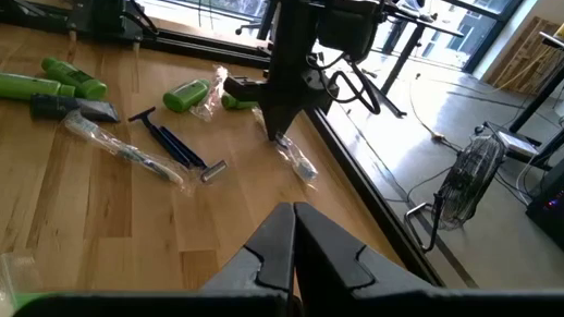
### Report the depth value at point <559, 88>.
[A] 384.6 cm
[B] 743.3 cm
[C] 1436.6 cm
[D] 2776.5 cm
A

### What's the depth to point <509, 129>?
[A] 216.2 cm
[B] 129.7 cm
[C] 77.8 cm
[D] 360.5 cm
D

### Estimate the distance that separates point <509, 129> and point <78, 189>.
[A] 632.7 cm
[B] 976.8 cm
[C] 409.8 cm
C

